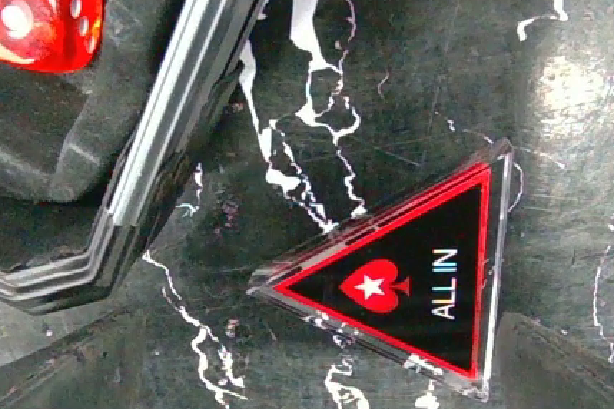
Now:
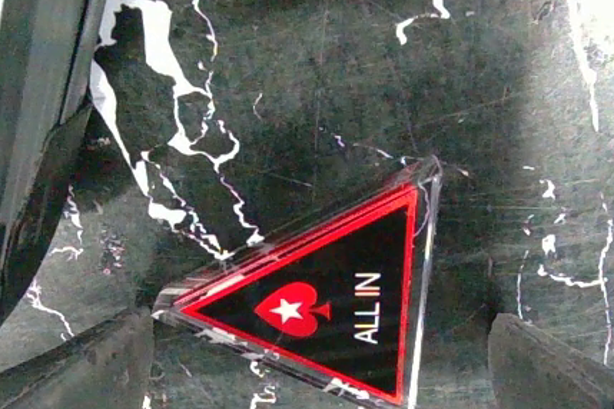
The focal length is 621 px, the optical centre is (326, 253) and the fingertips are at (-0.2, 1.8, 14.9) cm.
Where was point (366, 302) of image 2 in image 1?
[443, 278]
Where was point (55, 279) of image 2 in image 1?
[168, 233]
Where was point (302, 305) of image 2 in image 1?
[384, 281]
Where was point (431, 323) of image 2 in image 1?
[509, 306]
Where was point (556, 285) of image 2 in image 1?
out of view
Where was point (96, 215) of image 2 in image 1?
[218, 175]
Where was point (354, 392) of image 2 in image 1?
[430, 368]
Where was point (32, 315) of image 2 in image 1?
[139, 267]
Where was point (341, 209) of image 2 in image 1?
[429, 184]
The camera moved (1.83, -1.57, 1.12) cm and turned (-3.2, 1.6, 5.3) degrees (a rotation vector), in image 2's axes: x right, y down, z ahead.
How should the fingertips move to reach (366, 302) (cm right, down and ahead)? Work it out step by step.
In image 1: (443, 278)
Lens distortion: small
Corrected for the turn = (443, 278) rotated by (3.2, -1.6, -5.3) degrees = (425, 233)
Disparity in y = 233 - 302 = -69 px
Pixels from centre = 233 - 253 = -20 px
Depth = (focal length · move down - pixels from centre · move ahead) / disparity = (621 · (-1.57) - (-20) · 1.12) / (-69) = (-974.97 - (-22.4)) / (-69) = -952.57 / (-69) = 13.8 cm
Right of the camera = (x - centre x) · depth / focal length = (366 - 326) · 13.8 / 621 = 0.9 cm
Down from the camera = (y - centre y) · depth / focal length = (302 - 253) · 13.8 / 621 = 1.1 cm
From the fingertips = (right, down, depth) - fingertips = (0.9, 1.1, 13.8) - (-0.2, 1.8, 14.9) = (1.1, -0.7, -1.1) cm
Between the fingers? maybe
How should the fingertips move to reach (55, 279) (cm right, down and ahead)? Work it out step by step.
In image 1: (168, 233)
Lens distortion: small
Corrected for the turn = (168, 233) rotated by (3.2, -1.6, -5.3) degrees = (146, 214)
Disparity in x = 146 - 55 = 91 px
Pixels from centre = 146 - 326 = -180 px
Depth = (focal length · move right - pixels from centre · move ahead) / disparity = (621 · 1.83 - (-180) · 1.12) / 91 = (1136.43 - (-201.6)) / 91 = 1338.03 / 91 = 14.7 cm
Right of the camera = (x - centre x) · depth / focal length = (55 - 326) · 14.7 / 621 = -6.4 cm
Down from the camera = (y - centre y) · depth / focal length = (279 - 253) · 14.7 / 621 = 0.6 cm
From the fingertips = (right, down, depth) - fingertips = (-6.4, 0.6, 14.7) - (-0.2, 1.8, 14.9) = (-6.2, -1.2, -0.2) cm
Between the fingers? no
